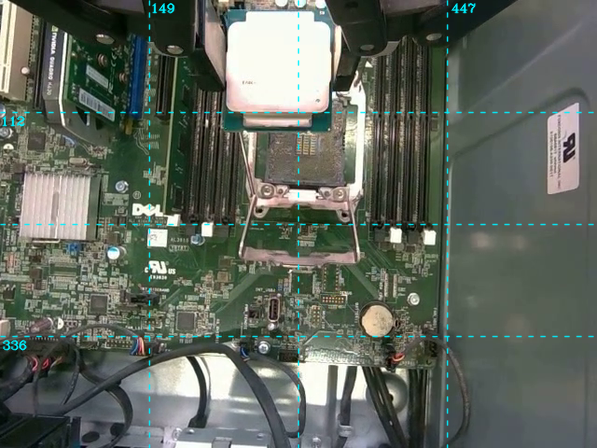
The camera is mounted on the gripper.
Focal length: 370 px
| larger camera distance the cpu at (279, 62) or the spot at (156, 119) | The spot at (156, 119) |
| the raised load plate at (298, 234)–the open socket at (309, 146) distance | 58 mm |
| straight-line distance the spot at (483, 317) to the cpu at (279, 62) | 157 mm |
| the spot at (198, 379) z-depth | 243 mm |
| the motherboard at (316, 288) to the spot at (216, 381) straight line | 95 mm |
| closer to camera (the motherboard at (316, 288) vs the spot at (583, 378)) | The spot at (583, 378) |
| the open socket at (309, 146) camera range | 242 mm |
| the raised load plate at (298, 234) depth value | 244 mm |
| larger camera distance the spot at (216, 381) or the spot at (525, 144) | The spot at (216, 381) |
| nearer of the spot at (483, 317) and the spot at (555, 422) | The spot at (555, 422) |
